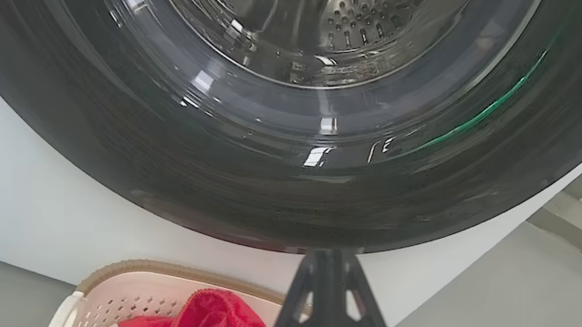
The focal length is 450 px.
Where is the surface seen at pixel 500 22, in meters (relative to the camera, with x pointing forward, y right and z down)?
(0.309, 0.149, -0.101)

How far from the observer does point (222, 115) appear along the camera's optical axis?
0.38 metres

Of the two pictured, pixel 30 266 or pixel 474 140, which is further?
pixel 30 266

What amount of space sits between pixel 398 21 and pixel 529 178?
16.2 centimetres

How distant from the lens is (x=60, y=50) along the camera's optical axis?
0.32 m

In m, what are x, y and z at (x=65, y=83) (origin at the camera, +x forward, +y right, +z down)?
(0.331, -0.160, -0.057)

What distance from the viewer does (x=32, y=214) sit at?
457 millimetres

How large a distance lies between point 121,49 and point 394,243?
0.877ft

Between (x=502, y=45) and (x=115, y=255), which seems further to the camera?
(x=115, y=255)

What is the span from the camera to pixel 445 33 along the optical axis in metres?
0.34

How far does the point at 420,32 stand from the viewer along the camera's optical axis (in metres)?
0.35

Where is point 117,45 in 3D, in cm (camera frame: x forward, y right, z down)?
(33.6, -12.4, -8.5)

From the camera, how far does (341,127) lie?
1.241 ft

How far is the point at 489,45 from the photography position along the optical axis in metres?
0.32

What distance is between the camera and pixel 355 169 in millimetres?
364

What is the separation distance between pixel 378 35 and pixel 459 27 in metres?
0.07

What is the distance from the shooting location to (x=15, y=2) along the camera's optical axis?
0.981 feet

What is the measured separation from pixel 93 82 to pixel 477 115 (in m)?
0.28

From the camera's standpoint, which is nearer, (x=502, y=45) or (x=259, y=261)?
(x=502, y=45)

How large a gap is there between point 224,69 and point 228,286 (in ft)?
0.76

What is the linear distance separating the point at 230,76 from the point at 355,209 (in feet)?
0.51
